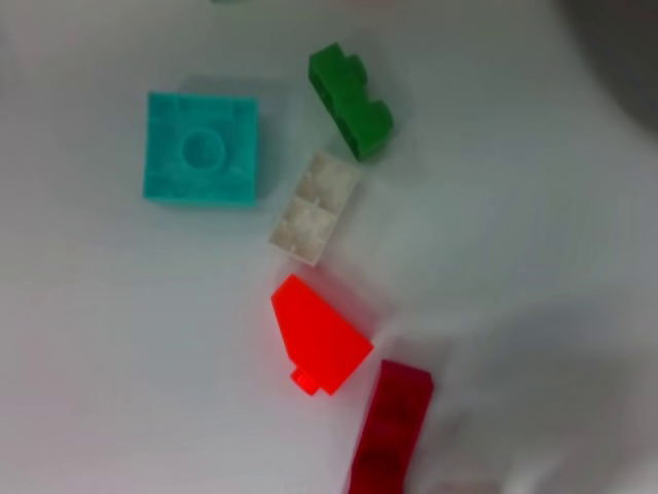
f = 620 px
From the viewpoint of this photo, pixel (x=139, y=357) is 0.186 m away.
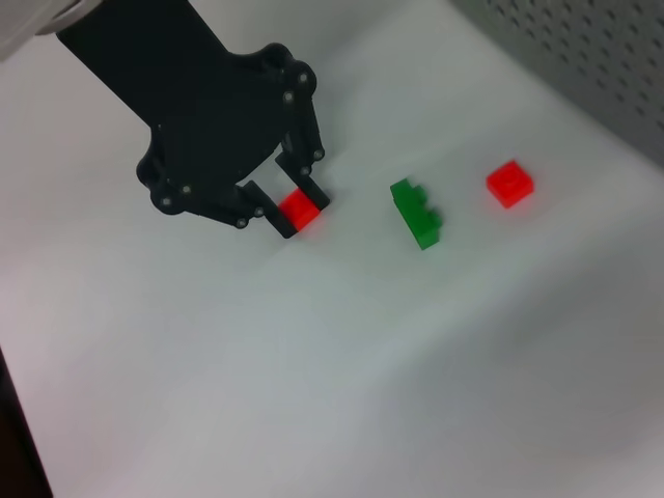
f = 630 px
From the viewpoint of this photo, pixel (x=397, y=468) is 0.270 m away.
